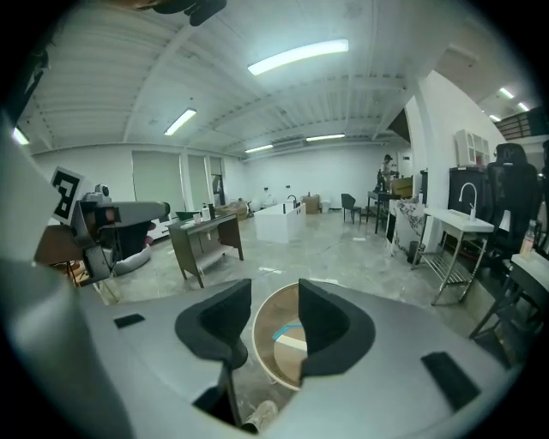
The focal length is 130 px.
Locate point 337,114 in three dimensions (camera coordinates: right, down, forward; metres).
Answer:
(1.560, -2.551, 2.493)

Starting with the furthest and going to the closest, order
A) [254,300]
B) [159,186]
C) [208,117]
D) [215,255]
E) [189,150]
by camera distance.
[189,150] → [159,186] → [208,117] → [215,255] → [254,300]

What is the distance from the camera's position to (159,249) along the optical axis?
223.1cm

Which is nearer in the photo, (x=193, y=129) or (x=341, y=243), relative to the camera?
(x=341, y=243)

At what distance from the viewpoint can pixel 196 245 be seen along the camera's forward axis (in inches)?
61.37

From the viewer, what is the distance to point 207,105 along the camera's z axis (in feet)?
6.13

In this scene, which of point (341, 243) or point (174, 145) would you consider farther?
point (174, 145)

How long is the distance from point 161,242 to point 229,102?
3.50m

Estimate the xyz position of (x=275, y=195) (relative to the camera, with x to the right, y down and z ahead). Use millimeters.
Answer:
(69, -946, 5512)

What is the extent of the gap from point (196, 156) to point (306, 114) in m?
3.71

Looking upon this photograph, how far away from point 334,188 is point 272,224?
3.28m

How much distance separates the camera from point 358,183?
3.96m

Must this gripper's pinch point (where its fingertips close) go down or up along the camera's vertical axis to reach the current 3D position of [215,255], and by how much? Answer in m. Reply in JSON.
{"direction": "down", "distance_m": 0.453}

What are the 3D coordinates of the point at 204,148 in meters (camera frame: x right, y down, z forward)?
(-2.344, -2.331, 3.749)

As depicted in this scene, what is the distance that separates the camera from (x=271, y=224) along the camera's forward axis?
7.712ft

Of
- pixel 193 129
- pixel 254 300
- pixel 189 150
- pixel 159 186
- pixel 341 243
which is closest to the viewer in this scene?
pixel 254 300

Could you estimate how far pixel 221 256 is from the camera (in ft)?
6.45

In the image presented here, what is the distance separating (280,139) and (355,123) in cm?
245.6

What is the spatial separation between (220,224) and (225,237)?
8.02 inches

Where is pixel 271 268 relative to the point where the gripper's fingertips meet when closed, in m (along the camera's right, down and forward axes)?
(-0.028, 0.602, 1.486)

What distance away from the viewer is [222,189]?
5038 millimetres

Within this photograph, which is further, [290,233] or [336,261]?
[290,233]

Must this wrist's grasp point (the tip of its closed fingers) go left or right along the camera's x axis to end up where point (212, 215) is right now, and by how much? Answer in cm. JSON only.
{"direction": "left", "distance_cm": 68.1}

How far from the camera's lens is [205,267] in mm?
1655

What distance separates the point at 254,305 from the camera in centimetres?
102.9

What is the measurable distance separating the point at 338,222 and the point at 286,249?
1.90 m

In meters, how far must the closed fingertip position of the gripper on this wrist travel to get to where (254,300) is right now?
1.24
